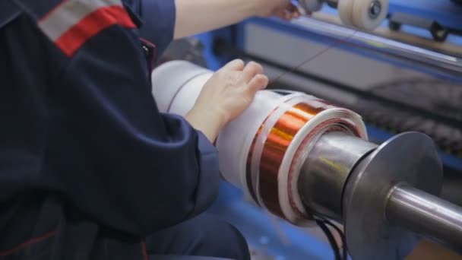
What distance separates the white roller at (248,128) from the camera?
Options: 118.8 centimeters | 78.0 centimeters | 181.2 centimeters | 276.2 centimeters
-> 118.8 centimeters
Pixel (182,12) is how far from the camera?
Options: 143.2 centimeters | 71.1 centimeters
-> 143.2 centimeters
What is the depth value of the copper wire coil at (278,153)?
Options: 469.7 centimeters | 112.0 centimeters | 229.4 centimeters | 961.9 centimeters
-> 112.0 centimeters
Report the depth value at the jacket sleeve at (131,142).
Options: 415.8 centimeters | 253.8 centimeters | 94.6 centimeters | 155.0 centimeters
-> 94.6 centimeters
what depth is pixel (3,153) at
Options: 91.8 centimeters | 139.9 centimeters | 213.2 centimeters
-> 91.8 centimeters
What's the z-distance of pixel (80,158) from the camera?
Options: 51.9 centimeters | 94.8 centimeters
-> 94.8 centimeters
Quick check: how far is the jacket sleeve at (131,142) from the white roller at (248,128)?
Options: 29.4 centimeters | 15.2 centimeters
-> 29.4 centimeters
